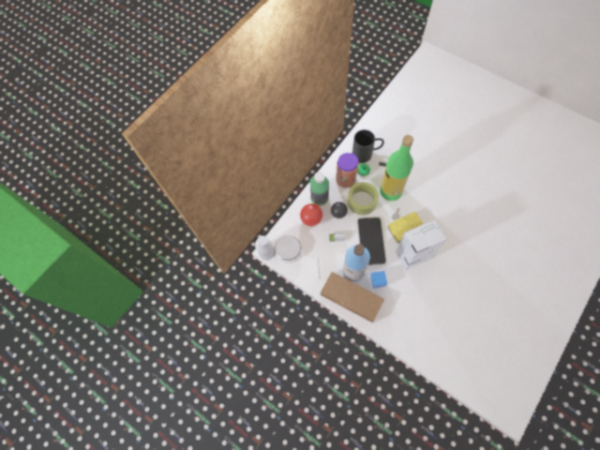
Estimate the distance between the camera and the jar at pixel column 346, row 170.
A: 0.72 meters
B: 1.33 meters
B
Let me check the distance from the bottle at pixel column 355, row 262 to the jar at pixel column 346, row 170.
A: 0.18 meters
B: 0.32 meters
B
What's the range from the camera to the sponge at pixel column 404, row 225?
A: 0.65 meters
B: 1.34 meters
B
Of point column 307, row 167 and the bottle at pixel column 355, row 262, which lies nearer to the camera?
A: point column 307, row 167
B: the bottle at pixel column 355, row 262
B
